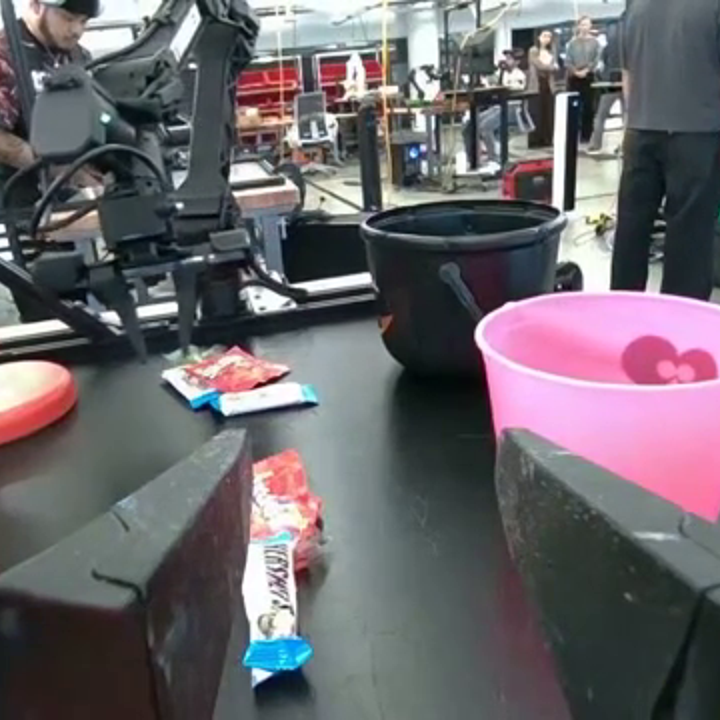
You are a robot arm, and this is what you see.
> How far would my fingertips travel in a straight line to get to the pink bucket @ (x=631, y=391)?
About 21.5 centimetres.
